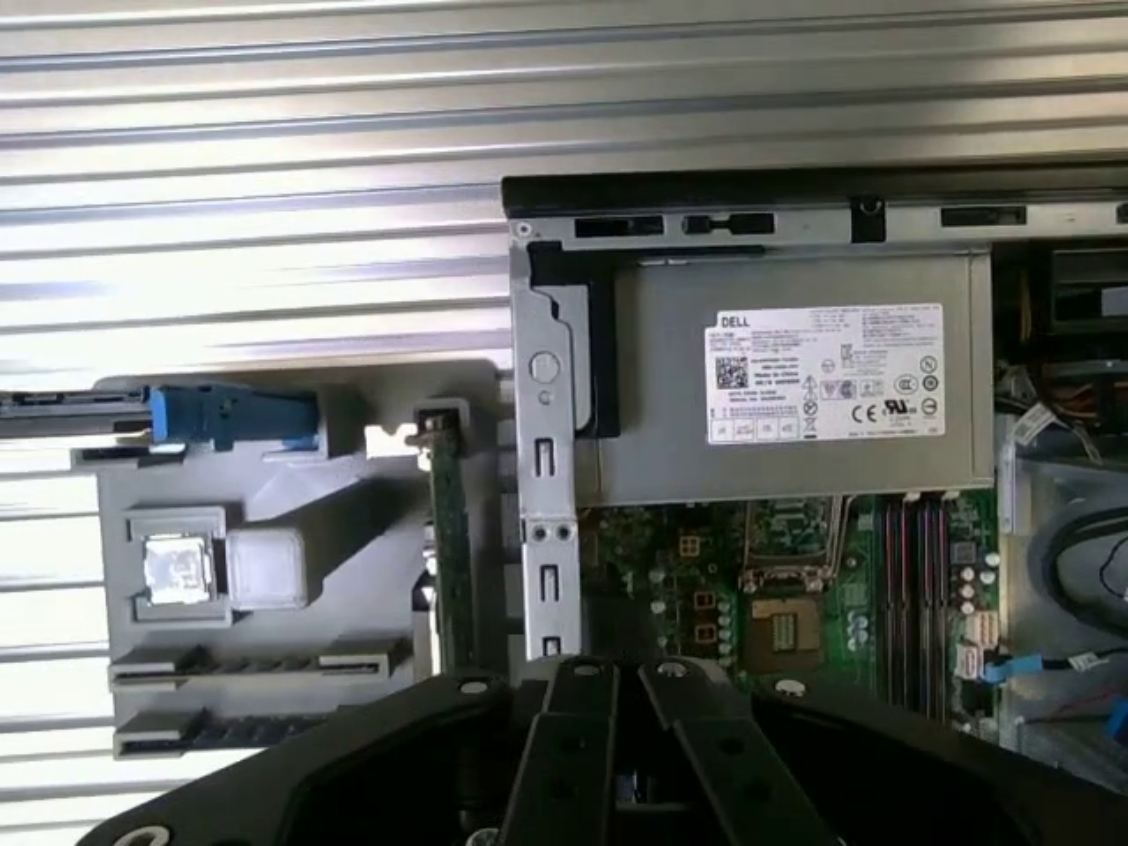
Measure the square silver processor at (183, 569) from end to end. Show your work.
Actual size: about 3.6 cm
Edges: (144, 572), (214, 567)
Apparent size = sqrt((214 - 144)^2 + (572 - 567)^2) = 70 px
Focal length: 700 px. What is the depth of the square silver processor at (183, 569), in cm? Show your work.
Depth = focal length * actual size / apparent size = 700 * 3.6 / 70 = 36.0 cm
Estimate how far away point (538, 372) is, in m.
0.207
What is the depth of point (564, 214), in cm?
20.9
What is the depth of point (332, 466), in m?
0.370
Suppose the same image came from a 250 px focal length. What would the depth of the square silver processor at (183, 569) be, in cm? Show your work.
Depth = focal length * actual size / apparent size = 250 * 3.6 / 70 = 12.9 cm
